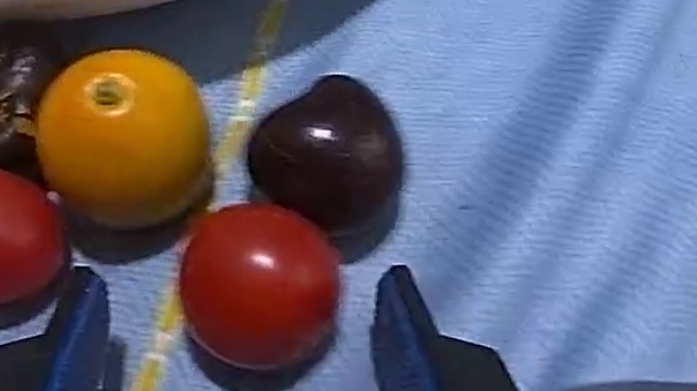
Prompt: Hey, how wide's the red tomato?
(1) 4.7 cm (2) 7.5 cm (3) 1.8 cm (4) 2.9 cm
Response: 4

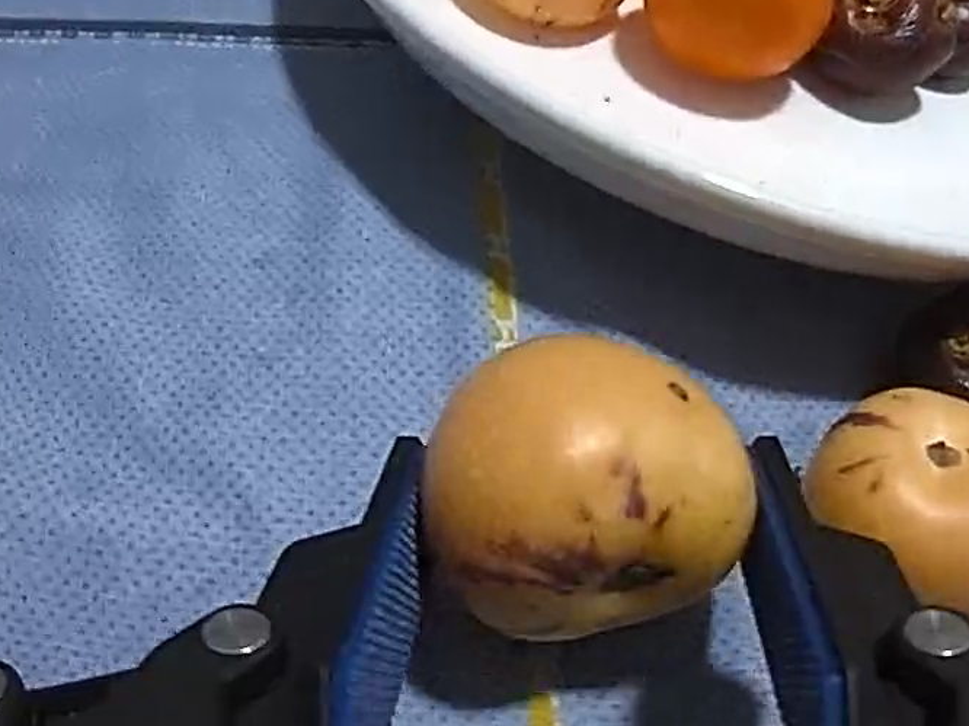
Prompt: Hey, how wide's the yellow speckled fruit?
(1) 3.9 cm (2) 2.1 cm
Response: 1

